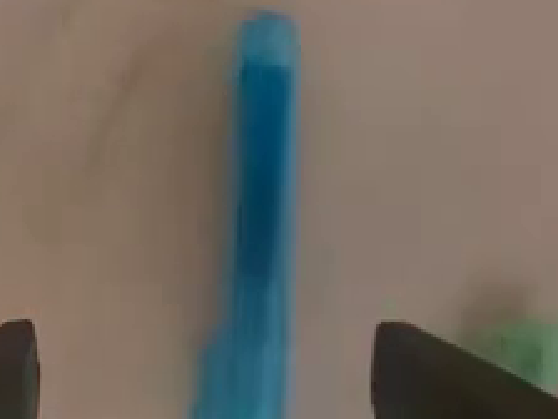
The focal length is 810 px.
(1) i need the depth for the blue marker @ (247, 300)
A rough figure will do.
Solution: 14 cm
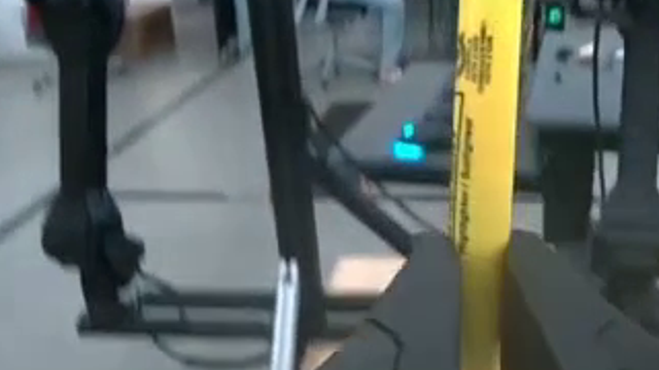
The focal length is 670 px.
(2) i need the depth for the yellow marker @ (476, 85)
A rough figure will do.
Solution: 9 cm
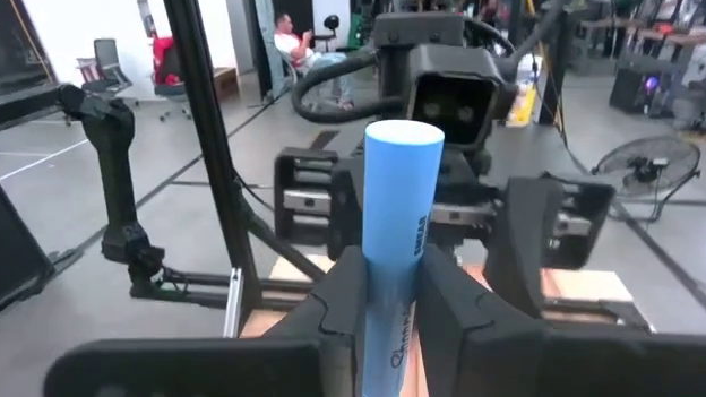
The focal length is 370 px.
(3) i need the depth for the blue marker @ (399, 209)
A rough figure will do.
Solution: 9 cm
